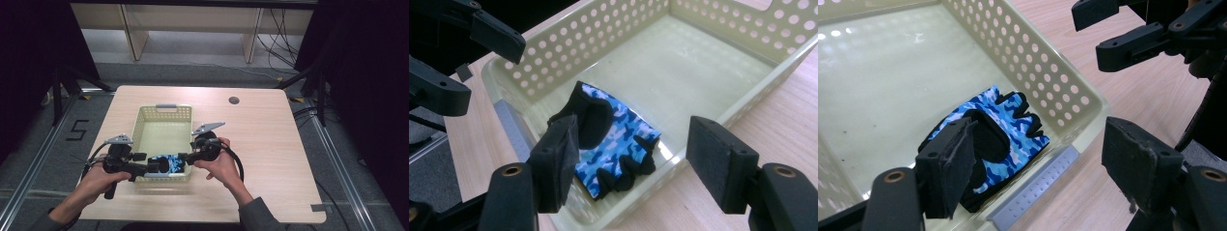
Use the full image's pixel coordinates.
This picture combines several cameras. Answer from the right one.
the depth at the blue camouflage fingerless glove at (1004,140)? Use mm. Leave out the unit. 205
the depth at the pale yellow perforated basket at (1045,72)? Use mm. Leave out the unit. 225
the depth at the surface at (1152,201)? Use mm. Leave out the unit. 67
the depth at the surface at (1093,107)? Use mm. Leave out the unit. 201
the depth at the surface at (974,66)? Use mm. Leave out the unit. 268
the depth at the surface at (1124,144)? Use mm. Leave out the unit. 80
